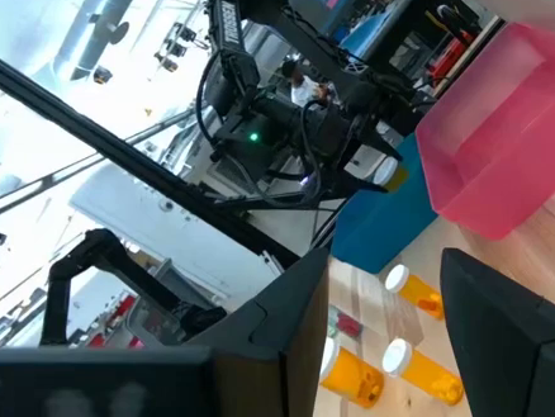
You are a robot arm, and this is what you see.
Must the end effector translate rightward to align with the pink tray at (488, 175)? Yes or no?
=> yes
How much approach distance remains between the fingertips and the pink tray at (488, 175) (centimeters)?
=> ~24.8 cm
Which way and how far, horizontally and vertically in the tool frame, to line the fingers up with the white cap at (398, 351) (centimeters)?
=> right 3.5 cm, then down 17.2 cm
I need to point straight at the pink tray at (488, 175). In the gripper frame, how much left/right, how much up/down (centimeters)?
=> right 12.2 cm, then down 6.0 cm
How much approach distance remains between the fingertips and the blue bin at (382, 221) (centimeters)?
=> ~39.9 cm
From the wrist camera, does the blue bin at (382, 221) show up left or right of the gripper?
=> right
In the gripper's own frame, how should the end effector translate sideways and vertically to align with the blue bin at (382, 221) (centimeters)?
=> right 4.5 cm, then down 17.6 cm
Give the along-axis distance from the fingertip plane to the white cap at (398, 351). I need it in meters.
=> ~0.153 m
